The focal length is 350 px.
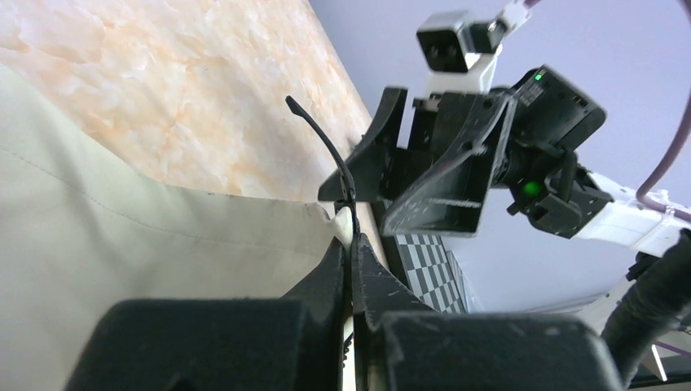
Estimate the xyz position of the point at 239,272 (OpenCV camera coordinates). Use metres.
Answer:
(-0.060, 0.042, 0.190)

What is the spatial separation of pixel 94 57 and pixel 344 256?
0.17 meters

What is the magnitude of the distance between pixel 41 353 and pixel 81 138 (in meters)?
0.08

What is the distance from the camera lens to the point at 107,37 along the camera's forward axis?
191 millimetres

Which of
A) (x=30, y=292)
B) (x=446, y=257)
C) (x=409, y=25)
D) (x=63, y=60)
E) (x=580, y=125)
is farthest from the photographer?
(x=446, y=257)

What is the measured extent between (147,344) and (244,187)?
229mm

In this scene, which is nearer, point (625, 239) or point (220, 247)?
point (220, 247)

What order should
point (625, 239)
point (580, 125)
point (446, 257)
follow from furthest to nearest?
1. point (446, 257)
2. point (625, 239)
3. point (580, 125)

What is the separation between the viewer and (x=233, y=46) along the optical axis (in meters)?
0.31

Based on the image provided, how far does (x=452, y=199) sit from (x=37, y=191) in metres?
0.22

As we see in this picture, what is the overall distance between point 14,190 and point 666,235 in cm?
51.8

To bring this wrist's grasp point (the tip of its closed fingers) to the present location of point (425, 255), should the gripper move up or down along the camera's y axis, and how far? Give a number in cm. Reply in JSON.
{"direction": "down", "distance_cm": 7.6}

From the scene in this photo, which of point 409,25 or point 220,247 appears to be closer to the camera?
point 220,247

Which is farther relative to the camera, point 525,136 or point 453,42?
point 525,136

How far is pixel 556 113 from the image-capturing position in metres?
0.30

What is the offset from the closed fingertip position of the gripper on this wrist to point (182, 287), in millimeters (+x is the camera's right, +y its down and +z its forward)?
(-81, 25, 18)

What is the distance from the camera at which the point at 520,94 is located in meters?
0.30

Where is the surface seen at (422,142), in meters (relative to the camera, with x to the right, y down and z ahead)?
(0.062, -0.046, 0.305)

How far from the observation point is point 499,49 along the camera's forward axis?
275 mm

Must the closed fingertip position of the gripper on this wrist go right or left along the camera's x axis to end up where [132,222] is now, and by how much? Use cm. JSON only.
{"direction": "left", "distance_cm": 9.8}

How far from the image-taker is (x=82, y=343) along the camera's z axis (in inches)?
4.85

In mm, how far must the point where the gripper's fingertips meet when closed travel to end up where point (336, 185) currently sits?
126

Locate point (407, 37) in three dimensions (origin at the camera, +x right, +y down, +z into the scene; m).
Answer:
(0.102, -0.287, 0.634)

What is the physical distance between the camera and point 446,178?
24.2 cm

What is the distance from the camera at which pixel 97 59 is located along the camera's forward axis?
7.09 inches

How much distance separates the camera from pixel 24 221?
118mm

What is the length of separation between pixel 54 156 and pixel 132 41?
10.9 cm
